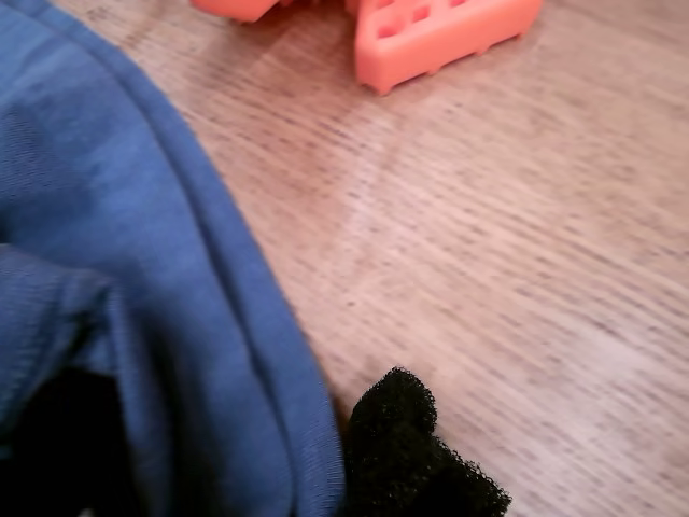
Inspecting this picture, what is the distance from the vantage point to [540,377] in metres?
0.073

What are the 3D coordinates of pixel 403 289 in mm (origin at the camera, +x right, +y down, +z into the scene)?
(12, 7, 81)

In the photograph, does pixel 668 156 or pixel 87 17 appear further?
pixel 87 17

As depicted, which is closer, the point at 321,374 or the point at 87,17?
the point at 321,374

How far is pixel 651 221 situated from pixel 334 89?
7.9cm

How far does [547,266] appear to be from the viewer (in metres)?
0.079

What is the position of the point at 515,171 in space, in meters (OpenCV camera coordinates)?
(0.039, -0.019, 0.087)

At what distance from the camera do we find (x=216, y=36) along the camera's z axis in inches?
4.28

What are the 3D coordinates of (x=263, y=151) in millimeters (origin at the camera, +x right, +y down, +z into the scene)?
(-21, -26, 95)

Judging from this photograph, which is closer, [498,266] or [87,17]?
[498,266]

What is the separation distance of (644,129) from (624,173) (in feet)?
0.043

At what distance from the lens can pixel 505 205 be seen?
8.4 cm

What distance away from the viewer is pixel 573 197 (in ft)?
0.273

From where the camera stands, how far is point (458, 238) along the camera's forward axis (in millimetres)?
83

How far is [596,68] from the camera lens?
0.305 feet

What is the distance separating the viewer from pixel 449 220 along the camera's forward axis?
0.085 metres

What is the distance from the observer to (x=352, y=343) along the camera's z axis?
7.9cm

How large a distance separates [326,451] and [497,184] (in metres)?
0.067

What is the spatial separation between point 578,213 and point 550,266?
1.4cm

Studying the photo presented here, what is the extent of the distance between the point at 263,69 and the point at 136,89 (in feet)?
0.114

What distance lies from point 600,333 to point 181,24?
5.30 inches
